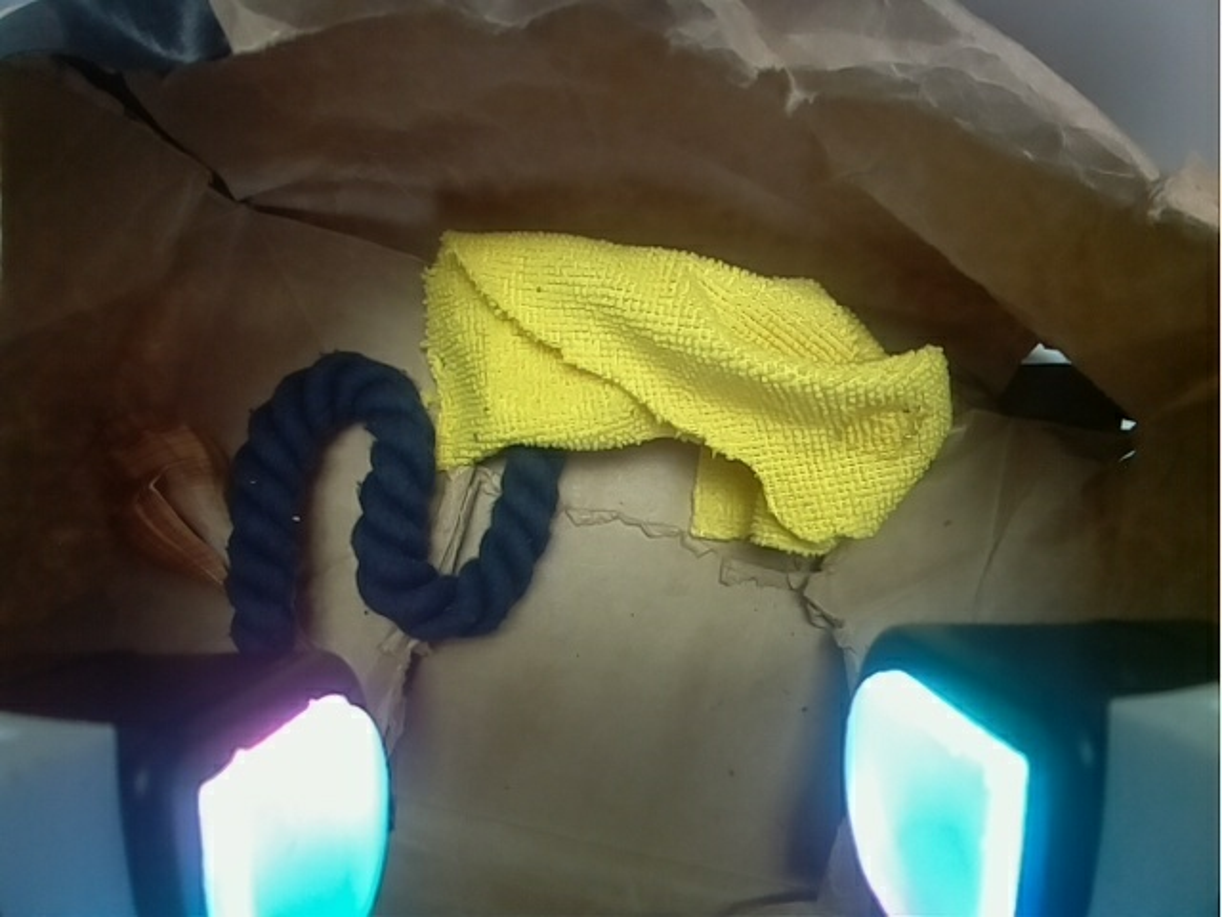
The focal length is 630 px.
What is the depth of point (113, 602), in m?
0.177
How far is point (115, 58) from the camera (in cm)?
8.3
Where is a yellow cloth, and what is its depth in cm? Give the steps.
Pixel: (569, 342)
Opposite edges: (426, 335), (937, 449)
Span in the image = sqrt((937 - 426)**2 + (449 - 335)**2) = 524 px
Physical span ~ 13.7 cm
Depth = focal length * physical span / span in the image = 630 * 13.7 / 524 = 16.5 cm
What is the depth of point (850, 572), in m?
0.170
